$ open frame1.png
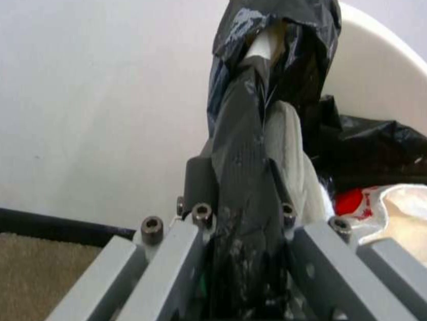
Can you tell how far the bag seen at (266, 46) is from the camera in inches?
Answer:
about 5.2 in
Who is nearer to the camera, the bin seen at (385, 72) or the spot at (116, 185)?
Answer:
the bin seen at (385, 72)
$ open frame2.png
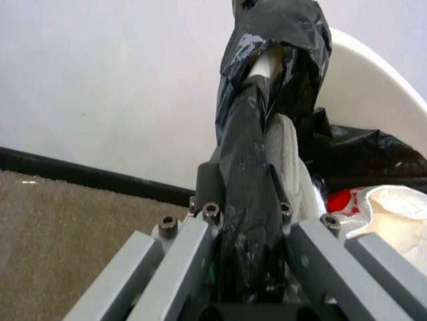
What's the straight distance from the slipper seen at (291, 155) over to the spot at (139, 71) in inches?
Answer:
about 11.8 in
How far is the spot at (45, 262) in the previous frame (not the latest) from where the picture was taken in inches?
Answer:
about 16.1 in
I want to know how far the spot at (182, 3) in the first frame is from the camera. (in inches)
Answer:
about 9.7 in
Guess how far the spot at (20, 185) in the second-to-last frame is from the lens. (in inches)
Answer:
about 14.1 in
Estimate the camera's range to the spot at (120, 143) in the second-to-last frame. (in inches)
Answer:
about 13.1 in
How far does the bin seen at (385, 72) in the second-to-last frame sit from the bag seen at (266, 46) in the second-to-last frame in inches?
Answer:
about 4.3 in
